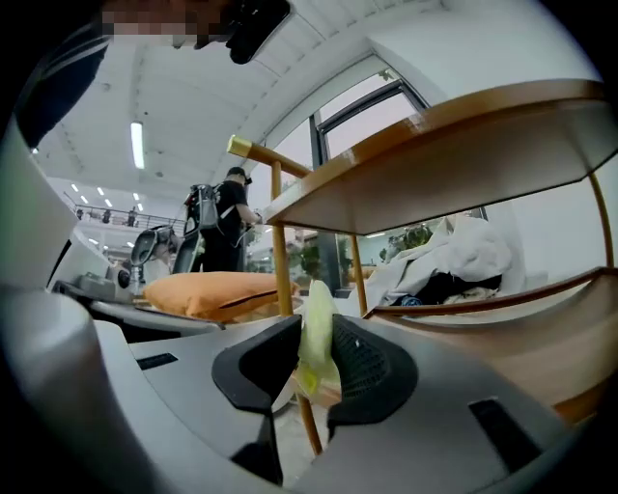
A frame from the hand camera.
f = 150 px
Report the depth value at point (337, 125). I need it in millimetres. 1039 mm from the camera.
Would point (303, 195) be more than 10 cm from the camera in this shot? yes
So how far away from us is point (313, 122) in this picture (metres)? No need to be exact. It's 1.15 m away.
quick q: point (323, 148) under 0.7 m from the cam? no
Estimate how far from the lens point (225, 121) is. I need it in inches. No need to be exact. Depth: 61 in.
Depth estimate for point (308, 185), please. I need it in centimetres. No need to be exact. 13 cm or so.
